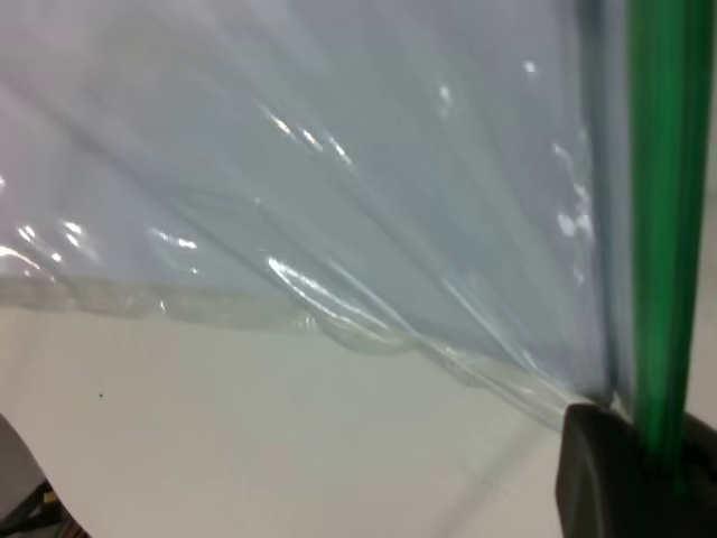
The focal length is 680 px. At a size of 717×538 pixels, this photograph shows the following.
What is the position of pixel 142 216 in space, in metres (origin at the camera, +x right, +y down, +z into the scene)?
(-0.056, -0.015, 0.183)

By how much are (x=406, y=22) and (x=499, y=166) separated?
0.04m

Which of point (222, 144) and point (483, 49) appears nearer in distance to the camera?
point (483, 49)

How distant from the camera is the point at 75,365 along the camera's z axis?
224 mm

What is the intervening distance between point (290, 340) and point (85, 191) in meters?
0.07

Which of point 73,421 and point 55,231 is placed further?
point 73,421

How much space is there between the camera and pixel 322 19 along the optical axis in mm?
146

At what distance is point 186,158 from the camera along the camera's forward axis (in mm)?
169

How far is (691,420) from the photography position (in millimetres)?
118

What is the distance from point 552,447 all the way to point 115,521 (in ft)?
0.63

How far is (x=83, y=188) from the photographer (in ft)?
0.61

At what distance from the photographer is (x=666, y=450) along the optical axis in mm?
118

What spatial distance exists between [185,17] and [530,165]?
8.6 centimetres

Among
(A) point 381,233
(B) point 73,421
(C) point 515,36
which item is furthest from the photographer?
(B) point 73,421

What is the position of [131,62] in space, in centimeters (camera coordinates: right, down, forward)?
(-5.5, -5.3, 17.1)

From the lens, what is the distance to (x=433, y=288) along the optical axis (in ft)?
0.53

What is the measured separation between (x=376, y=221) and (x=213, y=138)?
45mm

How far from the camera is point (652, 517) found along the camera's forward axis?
0.318 ft

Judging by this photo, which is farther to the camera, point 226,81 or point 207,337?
point 207,337

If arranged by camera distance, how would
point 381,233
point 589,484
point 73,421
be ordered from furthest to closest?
point 73,421, point 381,233, point 589,484

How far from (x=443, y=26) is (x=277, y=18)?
1.47 inches

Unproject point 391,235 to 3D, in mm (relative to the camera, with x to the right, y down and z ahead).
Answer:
(9, -9, 157)

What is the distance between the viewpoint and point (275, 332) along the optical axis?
0.19 meters
